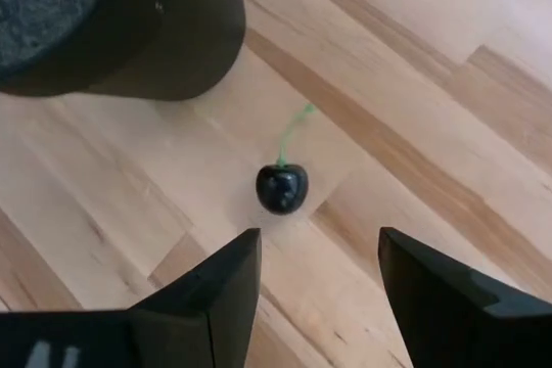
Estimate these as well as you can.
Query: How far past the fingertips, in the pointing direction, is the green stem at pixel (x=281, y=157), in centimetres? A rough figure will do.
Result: 7 centimetres
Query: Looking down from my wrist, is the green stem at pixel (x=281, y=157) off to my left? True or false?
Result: true
